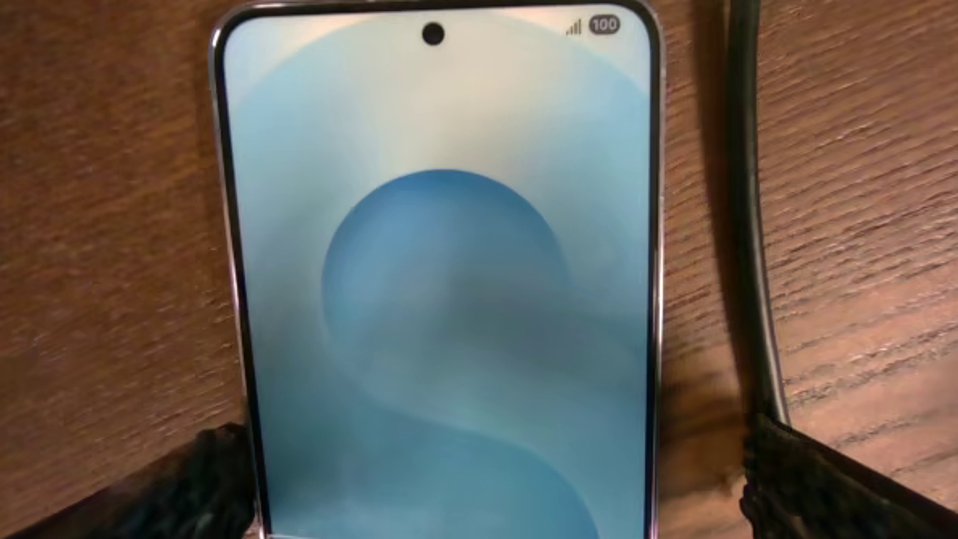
Input: If the phone located at (441,297) and the charger located at (752,217) swapped places, which one would move leftward in the picture, the charger located at (752,217) or the phone located at (441,297)?
Output: The charger.
Input: Suppose the phone located at (441,297) gets towed away from the charger located at (752,217). Which side of the phone located at (441,297) is at the front, left or right?
Output: Left.
